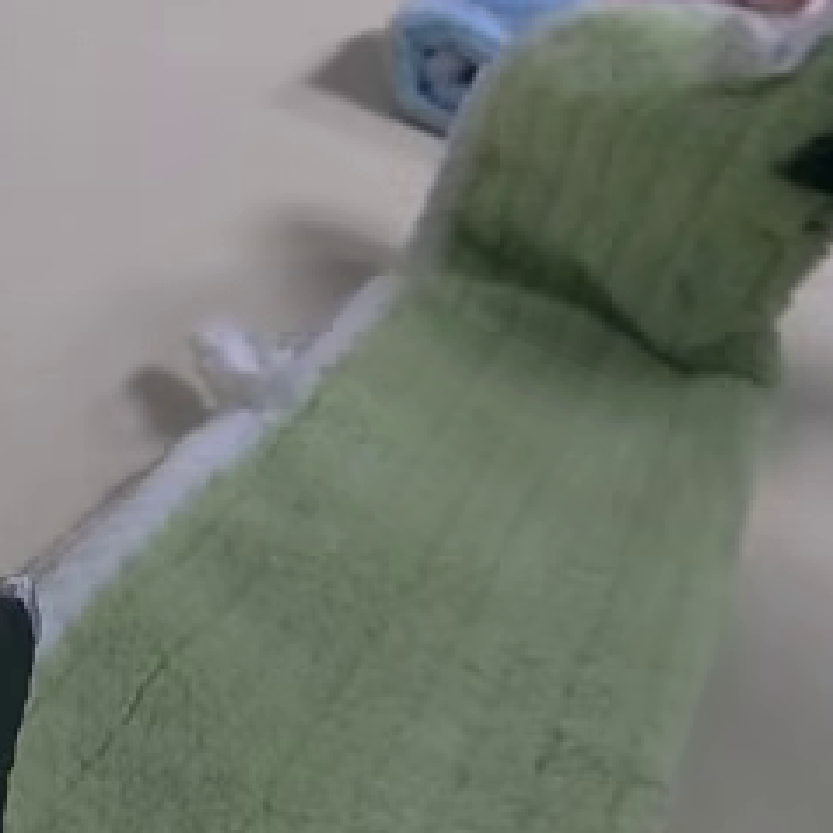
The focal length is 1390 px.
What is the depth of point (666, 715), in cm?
25.5
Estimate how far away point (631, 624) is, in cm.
27.4
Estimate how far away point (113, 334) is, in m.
0.311
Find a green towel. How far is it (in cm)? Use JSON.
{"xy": [344, 764], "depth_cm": 21.1}
